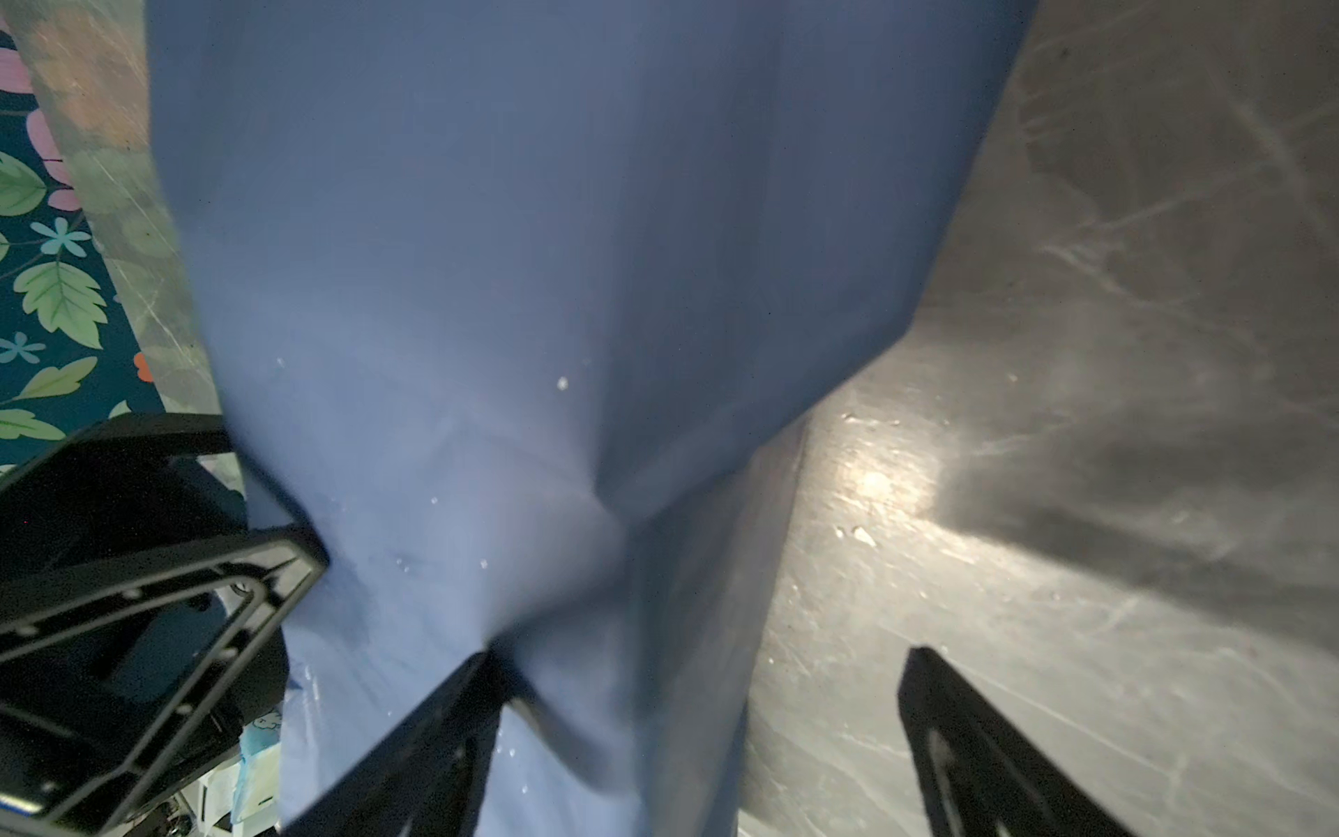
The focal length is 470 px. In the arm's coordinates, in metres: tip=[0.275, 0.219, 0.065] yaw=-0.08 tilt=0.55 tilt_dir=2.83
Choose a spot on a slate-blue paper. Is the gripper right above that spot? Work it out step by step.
Slate-blue paper: at (634, 193)
Where the gripper would land: (790, 528)
Gap right in the picture ~ 0.004 m
Gap up in the picture ~ 0.082 m
Picture right, in the arm's axes = (cos(yaw), sin(yaw)) = (cos(-0.08), sin(-0.08)) = (0.997, -0.080)
Picture up, in the arm's axes = (-sin(yaw), cos(yaw)) = (0.080, 0.997)
Move = gap right * picture right + gap up * picture up = 0.004 * (0.997, -0.080) + 0.082 * (0.080, 0.997) = (0.011, 0.081) m
New position = tip + move = (0.275, 0.219) + (0.011, 0.081) = (0.286, 0.300) m
Distance to move = sqrt(0.011**2 + 0.081**2) = 0.082 m
Lined up (within 0.02 m)? 0.082 >= 0.02, so no
